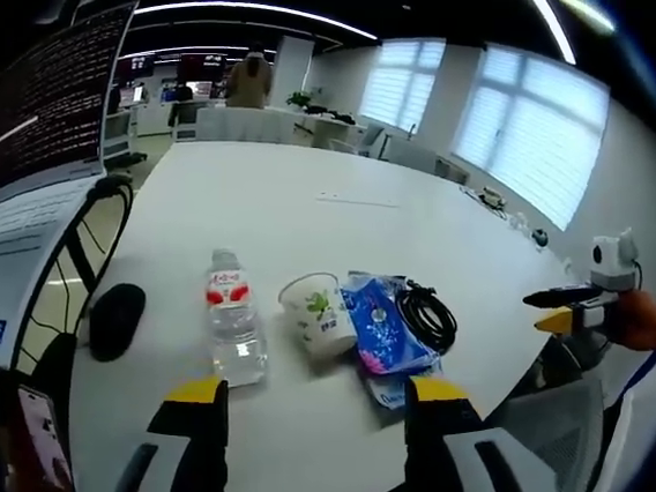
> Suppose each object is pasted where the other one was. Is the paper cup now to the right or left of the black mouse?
Left.
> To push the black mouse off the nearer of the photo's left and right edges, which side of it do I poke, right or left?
Right.
